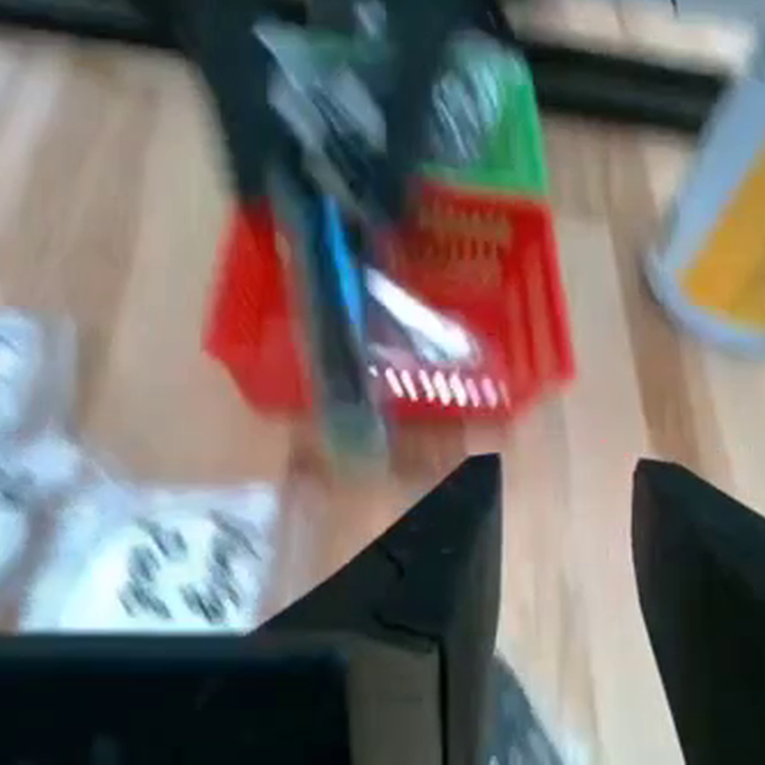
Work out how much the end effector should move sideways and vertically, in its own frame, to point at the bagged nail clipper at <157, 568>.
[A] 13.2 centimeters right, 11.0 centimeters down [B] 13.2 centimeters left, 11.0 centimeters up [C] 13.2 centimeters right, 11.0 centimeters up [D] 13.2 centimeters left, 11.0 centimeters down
[D] 13.2 centimeters left, 11.0 centimeters down
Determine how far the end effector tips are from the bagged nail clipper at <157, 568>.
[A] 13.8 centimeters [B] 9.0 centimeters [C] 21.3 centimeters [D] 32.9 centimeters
[C] 21.3 centimeters
